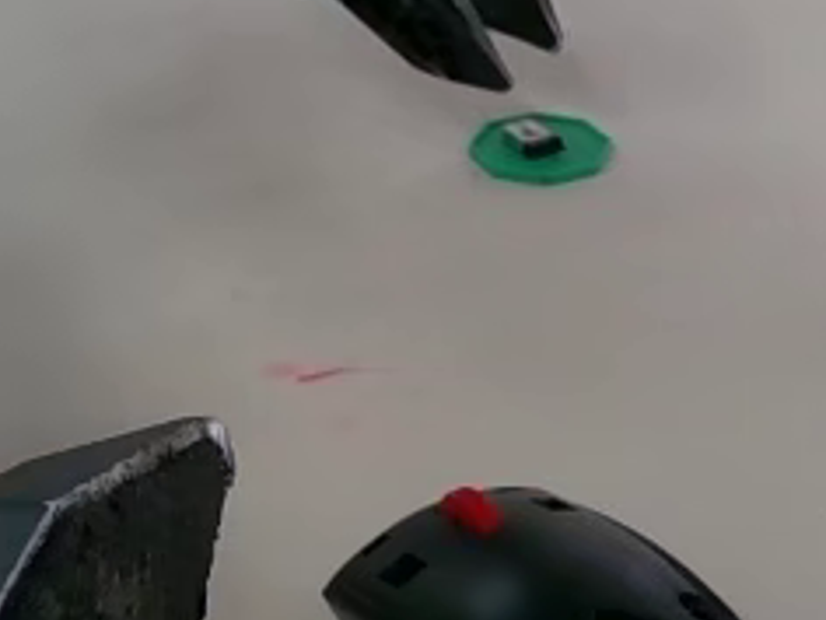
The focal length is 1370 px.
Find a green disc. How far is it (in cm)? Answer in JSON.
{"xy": [579, 155], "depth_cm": 45.4}
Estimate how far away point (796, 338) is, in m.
0.373
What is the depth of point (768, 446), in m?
0.333
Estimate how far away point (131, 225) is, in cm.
41.6
